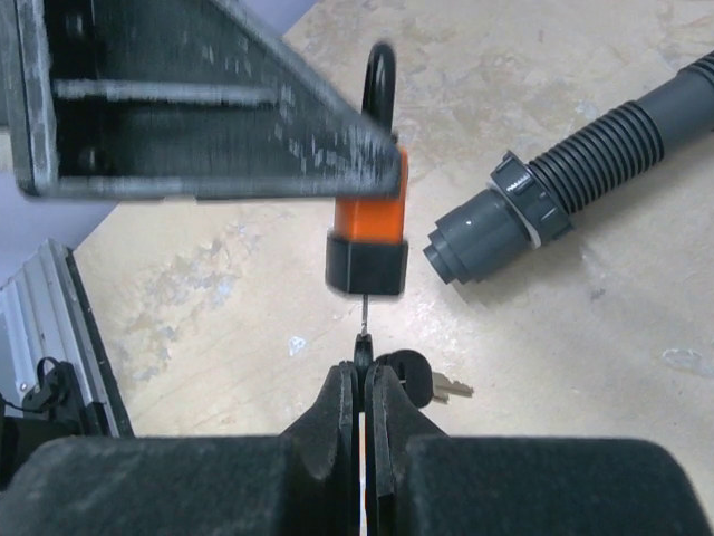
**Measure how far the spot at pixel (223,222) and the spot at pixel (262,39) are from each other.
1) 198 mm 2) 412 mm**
2)

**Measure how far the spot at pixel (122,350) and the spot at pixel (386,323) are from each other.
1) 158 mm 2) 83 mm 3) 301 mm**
3)

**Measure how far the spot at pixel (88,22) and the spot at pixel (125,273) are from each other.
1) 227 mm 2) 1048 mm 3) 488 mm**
3)

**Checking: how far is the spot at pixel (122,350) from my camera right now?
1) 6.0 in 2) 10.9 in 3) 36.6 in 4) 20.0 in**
4)

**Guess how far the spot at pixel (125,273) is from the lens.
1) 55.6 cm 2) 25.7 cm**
1)

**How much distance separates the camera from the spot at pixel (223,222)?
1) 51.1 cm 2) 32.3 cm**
1)

